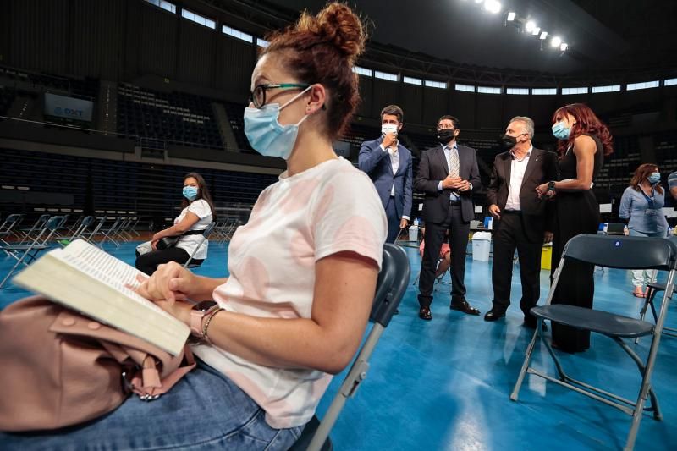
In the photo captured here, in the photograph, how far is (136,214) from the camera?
1153 centimetres

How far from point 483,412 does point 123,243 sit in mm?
9228

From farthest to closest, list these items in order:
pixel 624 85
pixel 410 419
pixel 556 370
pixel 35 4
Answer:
pixel 624 85 > pixel 35 4 > pixel 556 370 > pixel 410 419

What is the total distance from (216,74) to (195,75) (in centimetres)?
85

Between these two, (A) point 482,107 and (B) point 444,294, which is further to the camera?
(A) point 482,107

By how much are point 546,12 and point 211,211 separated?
12.1 meters

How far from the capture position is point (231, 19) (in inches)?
570

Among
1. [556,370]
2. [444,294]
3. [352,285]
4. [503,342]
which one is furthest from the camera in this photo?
[444,294]

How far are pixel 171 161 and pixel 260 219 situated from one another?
12.4 m

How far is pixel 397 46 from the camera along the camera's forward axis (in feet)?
53.1

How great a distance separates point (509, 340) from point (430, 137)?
17.5 meters

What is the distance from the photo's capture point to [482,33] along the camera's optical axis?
529 inches

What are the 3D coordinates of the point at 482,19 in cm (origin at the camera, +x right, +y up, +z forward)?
(514, 735, 1209)

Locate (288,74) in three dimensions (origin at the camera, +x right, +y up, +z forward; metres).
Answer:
(-0.12, 0.37, 0.83)

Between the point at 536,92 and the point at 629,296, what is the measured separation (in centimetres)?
1792

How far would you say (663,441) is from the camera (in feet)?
4.72

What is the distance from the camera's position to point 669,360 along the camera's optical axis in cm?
234

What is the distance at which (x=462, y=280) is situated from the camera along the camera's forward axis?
135 inches

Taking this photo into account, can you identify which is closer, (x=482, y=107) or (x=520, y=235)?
(x=520, y=235)

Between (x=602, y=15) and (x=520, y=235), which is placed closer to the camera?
(x=520, y=235)

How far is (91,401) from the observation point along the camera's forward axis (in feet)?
1.73

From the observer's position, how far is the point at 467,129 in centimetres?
1880

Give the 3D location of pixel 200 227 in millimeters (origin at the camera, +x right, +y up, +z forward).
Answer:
(-1316, -16, 3229)
